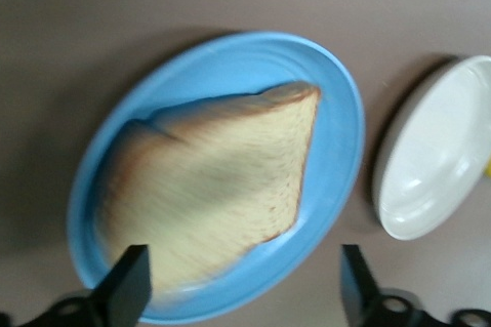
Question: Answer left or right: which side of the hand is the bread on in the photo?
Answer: left

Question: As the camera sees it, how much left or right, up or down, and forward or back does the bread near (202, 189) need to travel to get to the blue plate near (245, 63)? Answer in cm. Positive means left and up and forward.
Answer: [-2.3, +7.1, +1.2]

